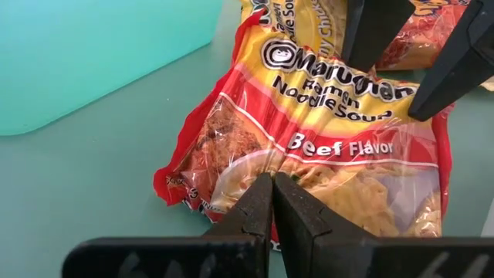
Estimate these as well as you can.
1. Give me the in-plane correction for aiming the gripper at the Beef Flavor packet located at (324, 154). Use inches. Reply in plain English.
In its own frame, the gripper should go toward the Beef Flavor packet located at (324, 154) by 1 inch right and 0 inches up.
